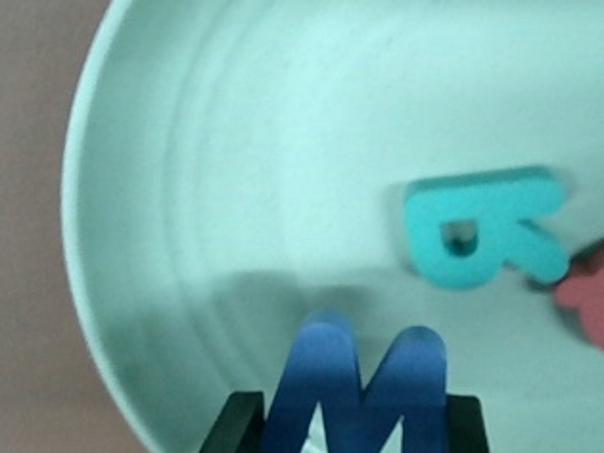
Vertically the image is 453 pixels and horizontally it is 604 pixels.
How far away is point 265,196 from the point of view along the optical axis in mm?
171

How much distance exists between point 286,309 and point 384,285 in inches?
0.97

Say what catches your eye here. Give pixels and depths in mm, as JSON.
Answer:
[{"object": "teal letter", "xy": [476, 231], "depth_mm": 163}]

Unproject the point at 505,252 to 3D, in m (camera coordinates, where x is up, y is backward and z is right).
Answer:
(-0.006, -0.161, 0.045)

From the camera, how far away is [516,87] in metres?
0.152

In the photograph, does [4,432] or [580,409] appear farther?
[4,432]

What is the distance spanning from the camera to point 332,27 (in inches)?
5.98

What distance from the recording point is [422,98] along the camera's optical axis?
156 millimetres

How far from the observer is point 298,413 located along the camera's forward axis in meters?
0.148

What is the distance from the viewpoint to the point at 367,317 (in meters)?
0.183

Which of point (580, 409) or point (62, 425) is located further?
point (62, 425)

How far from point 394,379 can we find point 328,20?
7.3cm

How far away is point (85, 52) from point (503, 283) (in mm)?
108

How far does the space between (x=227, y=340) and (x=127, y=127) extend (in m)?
0.059

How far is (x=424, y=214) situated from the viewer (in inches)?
6.34

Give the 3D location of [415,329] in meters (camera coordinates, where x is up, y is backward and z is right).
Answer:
(-0.021, -0.151, 0.023)

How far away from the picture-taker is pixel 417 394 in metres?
0.142

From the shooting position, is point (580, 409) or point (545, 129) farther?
point (580, 409)
